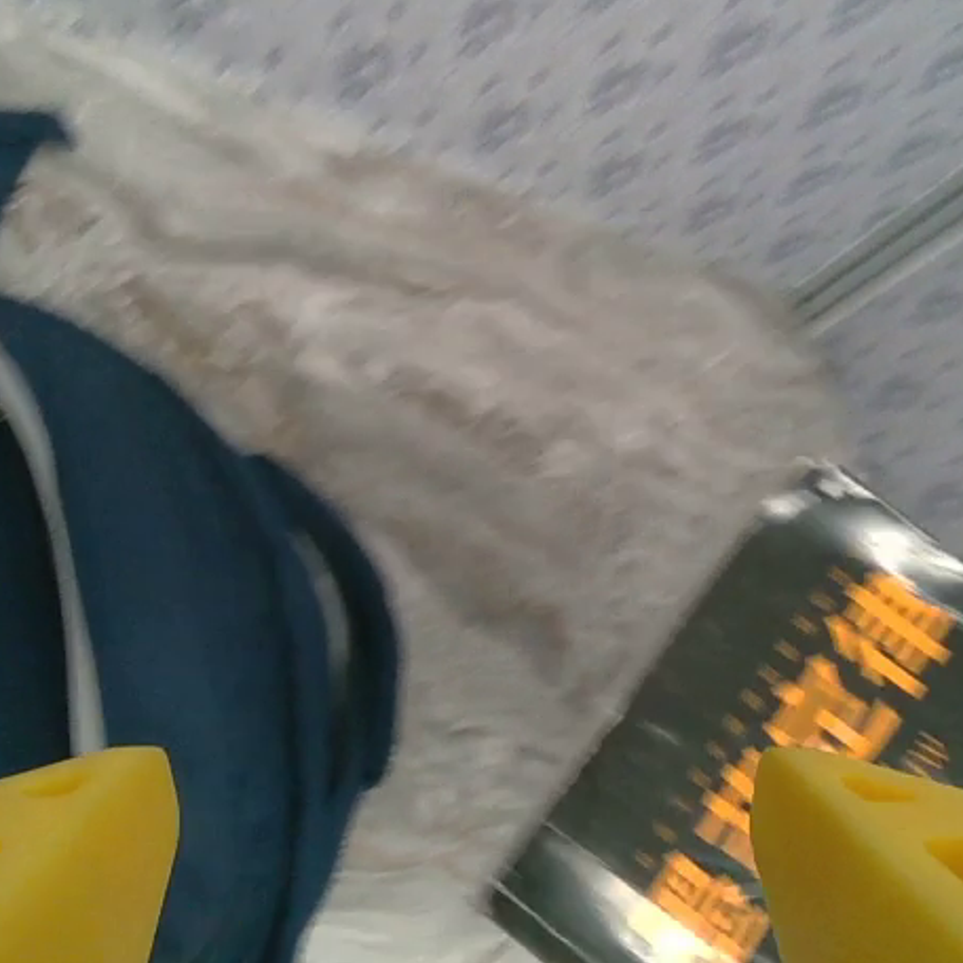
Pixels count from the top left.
> For the longest reach from an image edge to the backpack seen at <30, 567>, should the arm enter from the right or left edge?
right
> After a quarter turn to the left, which edge would the backpack seen at <30, 567> be closer to, the top or bottom?
bottom
